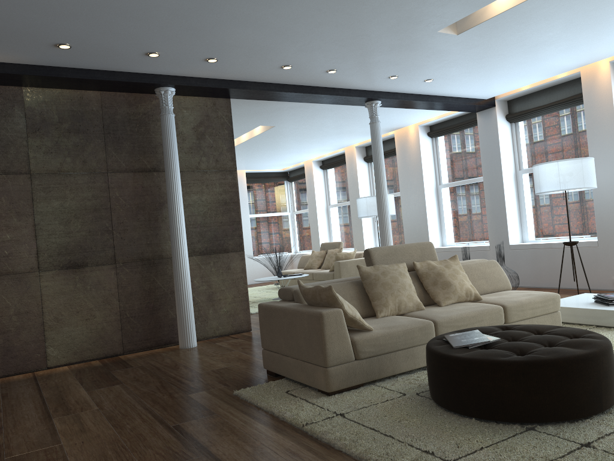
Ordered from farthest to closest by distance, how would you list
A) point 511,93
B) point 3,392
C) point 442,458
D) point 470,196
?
point 470,196
point 511,93
point 3,392
point 442,458

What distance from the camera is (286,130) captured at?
9346 millimetres

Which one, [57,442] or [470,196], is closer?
[57,442]

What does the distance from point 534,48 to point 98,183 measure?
513cm

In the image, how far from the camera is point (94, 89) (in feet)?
18.8

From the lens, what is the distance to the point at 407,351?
153 inches

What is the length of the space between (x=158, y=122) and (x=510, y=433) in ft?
16.3

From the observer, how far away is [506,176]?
853 cm

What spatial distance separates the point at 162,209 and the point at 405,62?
129 inches

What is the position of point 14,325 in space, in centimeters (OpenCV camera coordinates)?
(-292, 94, 529)

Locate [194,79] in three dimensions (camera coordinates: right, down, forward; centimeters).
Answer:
(-126, -169, 595)

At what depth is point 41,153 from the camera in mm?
5512

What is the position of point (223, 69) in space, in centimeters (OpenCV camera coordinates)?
(-91, -175, 581)

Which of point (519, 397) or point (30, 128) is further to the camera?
point (30, 128)

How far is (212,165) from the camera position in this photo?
21.2ft

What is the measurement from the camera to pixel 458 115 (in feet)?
31.0

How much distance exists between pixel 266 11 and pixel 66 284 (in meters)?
3.42

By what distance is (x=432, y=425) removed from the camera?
9.36 ft

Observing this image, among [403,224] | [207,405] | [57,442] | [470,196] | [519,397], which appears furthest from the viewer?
[403,224]

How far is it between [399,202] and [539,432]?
872 cm

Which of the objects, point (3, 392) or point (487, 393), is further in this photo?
point (3, 392)

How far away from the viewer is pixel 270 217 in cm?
1478

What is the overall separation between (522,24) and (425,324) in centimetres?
328
